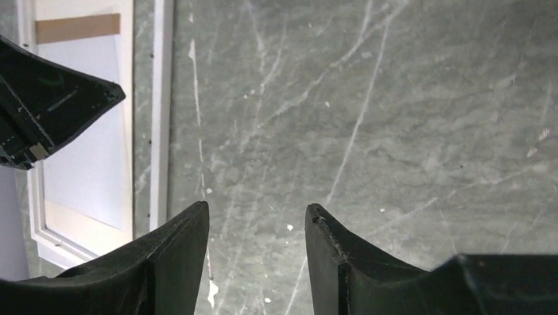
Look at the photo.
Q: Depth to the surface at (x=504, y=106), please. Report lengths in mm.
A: The estimated depth of the surface at (x=504, y=106) from the camera is 256 mm.
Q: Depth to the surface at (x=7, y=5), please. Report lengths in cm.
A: Looking through the camera, the surface at (x=7, y=5) is about 60.2 cm away.
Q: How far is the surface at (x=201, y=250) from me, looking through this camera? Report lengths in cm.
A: The camera sees the surface at (x=201, y=250) at a depth of 13.1 cm.
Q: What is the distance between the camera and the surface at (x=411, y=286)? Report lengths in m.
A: Relative to the camera, the surface at (x=411, y=286) sits at a depth of 0.042 m.
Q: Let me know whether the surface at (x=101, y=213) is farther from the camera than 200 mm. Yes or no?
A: Yes.
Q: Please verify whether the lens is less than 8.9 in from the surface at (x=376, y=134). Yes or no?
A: No.
